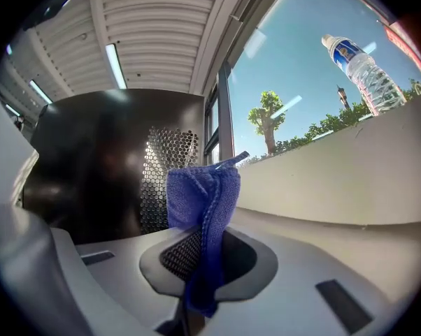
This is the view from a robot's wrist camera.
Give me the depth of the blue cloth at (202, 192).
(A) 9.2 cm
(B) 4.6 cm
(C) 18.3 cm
A
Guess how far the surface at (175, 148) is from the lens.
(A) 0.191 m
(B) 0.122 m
B
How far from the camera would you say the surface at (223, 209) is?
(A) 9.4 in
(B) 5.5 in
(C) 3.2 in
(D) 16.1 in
C
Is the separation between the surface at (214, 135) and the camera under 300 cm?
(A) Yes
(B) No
A
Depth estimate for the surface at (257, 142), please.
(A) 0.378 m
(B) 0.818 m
B
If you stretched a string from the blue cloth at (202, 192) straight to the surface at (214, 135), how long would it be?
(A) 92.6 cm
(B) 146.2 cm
B
